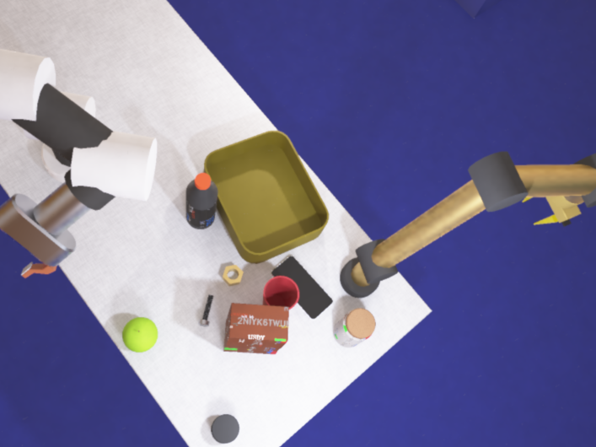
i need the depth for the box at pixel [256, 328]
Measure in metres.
1.06 metres.

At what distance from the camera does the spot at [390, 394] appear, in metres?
1.89 metres.

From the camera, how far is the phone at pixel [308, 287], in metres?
1.27 metres.

